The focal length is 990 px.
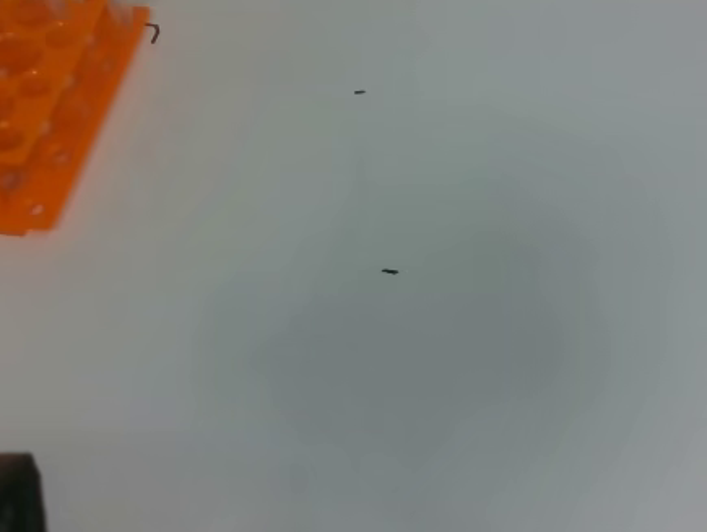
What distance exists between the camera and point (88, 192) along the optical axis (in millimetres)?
507

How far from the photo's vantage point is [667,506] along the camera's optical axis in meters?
0.393

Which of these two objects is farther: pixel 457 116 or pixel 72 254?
pixel 457 116

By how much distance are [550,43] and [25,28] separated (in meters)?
0.288

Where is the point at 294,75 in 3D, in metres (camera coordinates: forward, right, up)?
(0.562, -0.033, 0.108)

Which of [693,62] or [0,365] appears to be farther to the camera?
[693,62]

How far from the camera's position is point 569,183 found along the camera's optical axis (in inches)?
19.92

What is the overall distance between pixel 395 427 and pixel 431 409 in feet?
0.058

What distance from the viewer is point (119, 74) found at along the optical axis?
0.550 meters

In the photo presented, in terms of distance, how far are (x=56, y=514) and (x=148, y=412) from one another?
2.16 inches

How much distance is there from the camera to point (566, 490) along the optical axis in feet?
1.307

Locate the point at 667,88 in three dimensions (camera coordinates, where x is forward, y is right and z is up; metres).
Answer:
(0.550, 0.175, 0.099)

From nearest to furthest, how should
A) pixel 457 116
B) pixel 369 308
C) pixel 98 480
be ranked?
pixel 98 480 < pixel 369 308 < pixel 457 116

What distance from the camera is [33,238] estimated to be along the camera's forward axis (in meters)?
0.489

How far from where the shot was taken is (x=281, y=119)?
21.24 inches

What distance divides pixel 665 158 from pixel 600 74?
7.2 centimetres

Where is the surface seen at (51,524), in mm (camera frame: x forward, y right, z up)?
(393, -118, -101)

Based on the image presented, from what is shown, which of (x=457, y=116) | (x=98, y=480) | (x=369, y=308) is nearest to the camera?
(x=98, y=480)

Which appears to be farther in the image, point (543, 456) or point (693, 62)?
point (693, 62)

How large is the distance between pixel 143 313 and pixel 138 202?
0.230 feet

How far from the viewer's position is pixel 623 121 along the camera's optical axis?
1.752 ft

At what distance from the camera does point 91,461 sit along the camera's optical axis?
41.2 cm

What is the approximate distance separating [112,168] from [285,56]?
0.123 m
